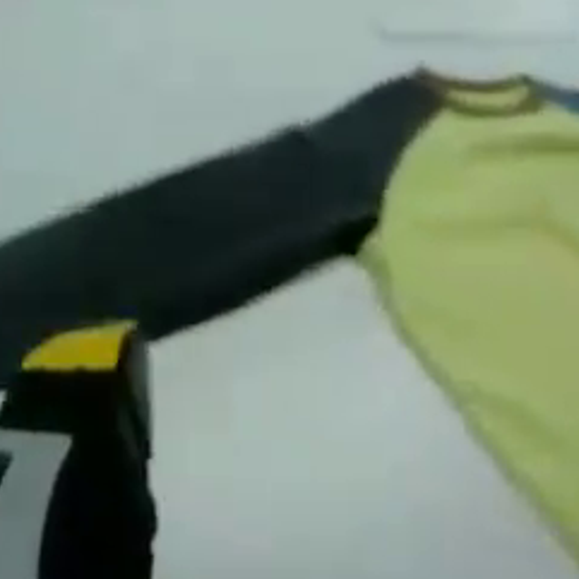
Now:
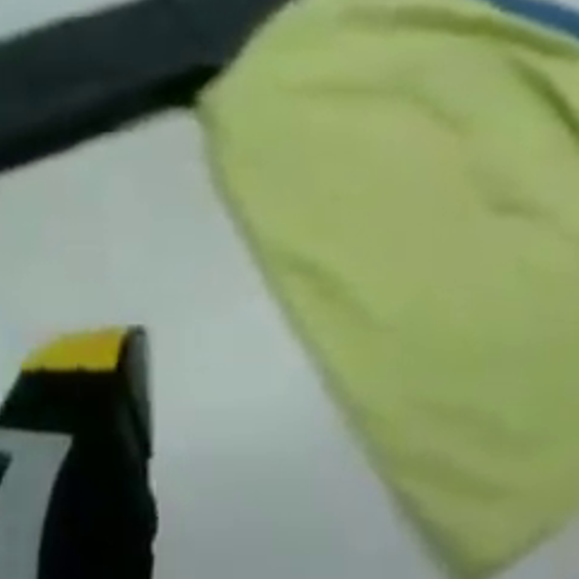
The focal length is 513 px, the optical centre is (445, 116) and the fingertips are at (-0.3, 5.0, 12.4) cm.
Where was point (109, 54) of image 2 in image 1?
[262, 204]
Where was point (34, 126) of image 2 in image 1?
[203, 279]
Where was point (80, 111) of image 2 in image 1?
[245, 265]
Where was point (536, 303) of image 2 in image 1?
out of view
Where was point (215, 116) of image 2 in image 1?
[384, 266]
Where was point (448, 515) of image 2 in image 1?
out of view
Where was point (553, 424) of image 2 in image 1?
out of view
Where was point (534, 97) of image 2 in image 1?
out of view
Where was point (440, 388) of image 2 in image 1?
out of view
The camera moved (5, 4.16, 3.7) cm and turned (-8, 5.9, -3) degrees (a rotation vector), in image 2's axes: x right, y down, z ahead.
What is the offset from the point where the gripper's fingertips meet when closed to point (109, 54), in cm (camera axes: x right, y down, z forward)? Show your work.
Match in image 1: (262, 204)
Lens distortion: too large to triangulate
Estimated depth ≈ 24.9 cm
Right of the camera ≈ -19.5 cm
Down from the camera ≈ -3.6 cm
Offset = (right, down, depth) − fingertips = (-19.5, -3.6, 24.9) − (-0.3, 5.0, 12.4) = (-19.2, -8.6, 12.5) cm
Between the fingers? no
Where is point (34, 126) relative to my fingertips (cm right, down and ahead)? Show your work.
Match in image 1: (203, 279)
Lens distortion: too large to triangulate
Estimated depth ≈ 19.1 cm
Right of the camera ≈ -20.1 cm
Down from the camera ≈ 0.5 cm
Offset = (right, down, depth) − fingertips = (-20.1, 0.5, 19.1) − (-0.3, 5.0, 12.4) = (-19.8, -4.5, 6.7) cm
Between the fingers? no
